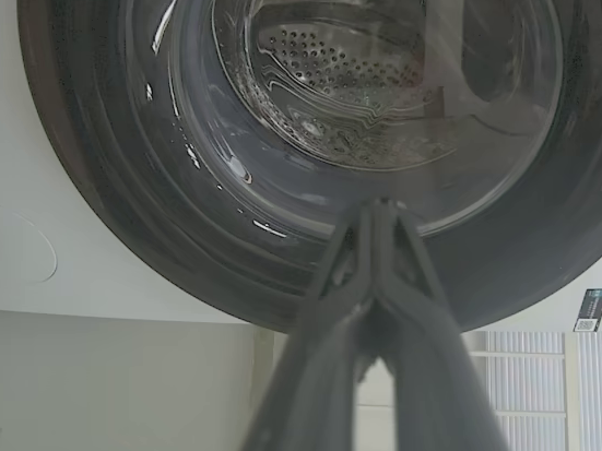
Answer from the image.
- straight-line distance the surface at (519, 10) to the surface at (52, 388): 820 mm
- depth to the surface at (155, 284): 626 mm
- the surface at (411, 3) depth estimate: 430 mm
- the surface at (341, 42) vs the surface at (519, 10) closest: The surface at (519, 10)
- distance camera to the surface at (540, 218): 430 mm
